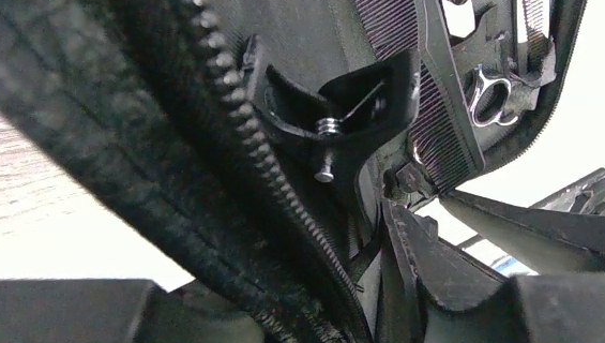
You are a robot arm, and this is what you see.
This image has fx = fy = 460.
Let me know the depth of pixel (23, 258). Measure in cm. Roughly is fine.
Approximately 13 centimetres
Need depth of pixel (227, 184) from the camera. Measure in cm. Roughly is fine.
Approximately 7 centimetres
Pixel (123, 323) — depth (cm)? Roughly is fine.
Approximately 3 centimetres
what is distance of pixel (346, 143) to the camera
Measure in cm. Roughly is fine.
Approximately 9 centimetres
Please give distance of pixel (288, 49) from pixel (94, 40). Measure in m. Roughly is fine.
Approximately 0.07 metres
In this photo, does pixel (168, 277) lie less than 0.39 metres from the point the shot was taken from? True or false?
True
